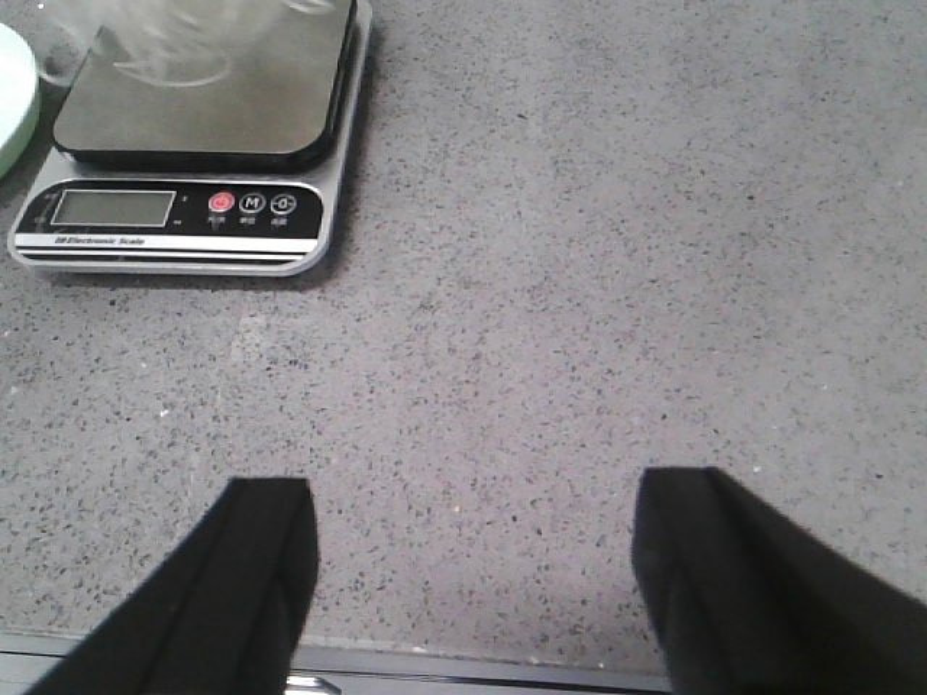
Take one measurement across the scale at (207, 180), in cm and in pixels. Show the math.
Actual size ~ 13.9 cm
Opposite edges: (54, 133), (350, 138)
Size in pixels = sqrt((350 - 54)**2 + (138 - 133)**2) = 296 px
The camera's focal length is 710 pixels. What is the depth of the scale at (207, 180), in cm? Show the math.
Distance from the camera = focal length * actual size / size in pixels = 710 * 13.9 / 296 = 33.3 cm
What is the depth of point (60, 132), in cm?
34.4
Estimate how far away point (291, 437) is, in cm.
29.2
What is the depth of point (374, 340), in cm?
31.6
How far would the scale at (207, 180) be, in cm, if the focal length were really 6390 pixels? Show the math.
Distance from the camera = focal length * actual size / size in pixels = 6390 * 13.9 / 296 = 300.1 cm
